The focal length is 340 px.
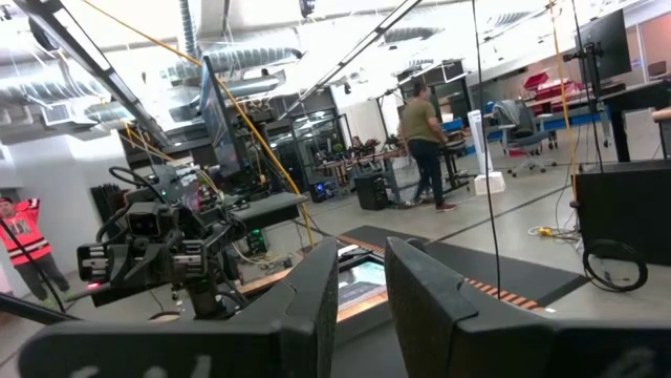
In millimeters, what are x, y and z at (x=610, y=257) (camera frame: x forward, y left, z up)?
(1846, -1528, -367)

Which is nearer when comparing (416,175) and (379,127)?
(416,175)

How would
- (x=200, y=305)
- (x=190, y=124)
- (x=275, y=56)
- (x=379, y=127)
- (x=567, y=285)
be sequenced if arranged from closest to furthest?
1. (x=200, y=305)
2. (x=567, y=285)
3. (x=275, y=56)
4. (x=190, y=124)
5. (x=379, y=127)

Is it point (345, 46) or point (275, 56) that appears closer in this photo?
point (275, 56)

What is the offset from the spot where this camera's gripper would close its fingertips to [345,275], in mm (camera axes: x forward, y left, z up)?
(615, -16, -162)

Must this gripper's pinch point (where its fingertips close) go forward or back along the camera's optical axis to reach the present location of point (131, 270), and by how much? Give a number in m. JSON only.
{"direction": "forward", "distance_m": 0.370}

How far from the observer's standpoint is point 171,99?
4.655 m

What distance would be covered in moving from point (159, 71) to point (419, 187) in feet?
11.284

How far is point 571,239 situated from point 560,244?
106 millimetres

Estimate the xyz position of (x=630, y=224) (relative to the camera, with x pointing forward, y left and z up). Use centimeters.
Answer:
(176.2, -156.3, -17.5)

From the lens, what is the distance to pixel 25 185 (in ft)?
14.792

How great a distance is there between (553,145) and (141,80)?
5413 mm

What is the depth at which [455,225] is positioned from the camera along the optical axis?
3.260 meters

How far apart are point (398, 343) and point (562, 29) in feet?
17.611

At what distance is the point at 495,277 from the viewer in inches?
84.65

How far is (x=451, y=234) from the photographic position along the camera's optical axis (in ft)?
9.958

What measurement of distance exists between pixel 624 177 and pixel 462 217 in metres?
1.730

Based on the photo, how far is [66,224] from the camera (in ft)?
15.263

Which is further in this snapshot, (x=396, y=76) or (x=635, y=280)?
(x=396, y=76)

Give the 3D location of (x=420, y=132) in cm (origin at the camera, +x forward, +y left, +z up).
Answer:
(390.3, -101.4, 66.6)

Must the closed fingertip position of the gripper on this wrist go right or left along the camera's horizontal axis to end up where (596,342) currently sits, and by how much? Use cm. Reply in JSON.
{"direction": "right", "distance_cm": 1.7}

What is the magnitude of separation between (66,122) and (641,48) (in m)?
6.823

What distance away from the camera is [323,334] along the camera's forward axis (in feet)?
0.246

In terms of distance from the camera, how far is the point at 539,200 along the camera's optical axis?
11.081 feet

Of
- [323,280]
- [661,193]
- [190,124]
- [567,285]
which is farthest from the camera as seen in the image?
[190,124]

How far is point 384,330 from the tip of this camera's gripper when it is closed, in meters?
0.438

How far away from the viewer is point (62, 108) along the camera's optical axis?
13.696 feet
